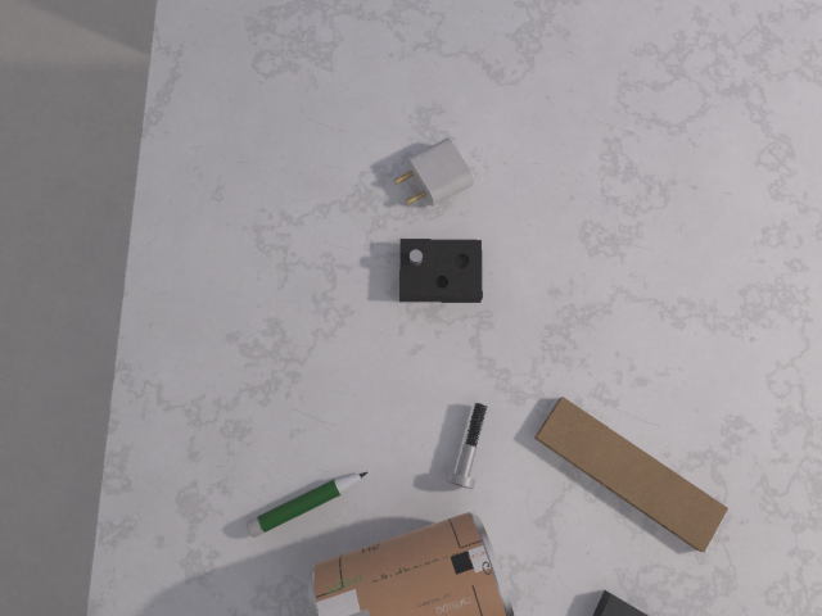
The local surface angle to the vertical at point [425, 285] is 90°.
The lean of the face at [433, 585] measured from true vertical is 76°.
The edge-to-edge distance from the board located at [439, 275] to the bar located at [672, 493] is 4 inches.
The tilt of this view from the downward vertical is 14°.
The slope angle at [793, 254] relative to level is 0°.
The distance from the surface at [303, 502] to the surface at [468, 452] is 5 inches.
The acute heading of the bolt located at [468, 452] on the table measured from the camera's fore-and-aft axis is 15°.
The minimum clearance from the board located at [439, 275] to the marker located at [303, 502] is 5 inches.
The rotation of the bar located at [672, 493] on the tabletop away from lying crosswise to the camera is 35°.
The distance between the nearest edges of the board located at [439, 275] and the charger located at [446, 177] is 1 inch.
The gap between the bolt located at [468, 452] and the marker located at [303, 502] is 2 inches.
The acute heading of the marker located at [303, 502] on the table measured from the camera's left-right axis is 26°.
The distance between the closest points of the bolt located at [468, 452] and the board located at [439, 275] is 3 inches.
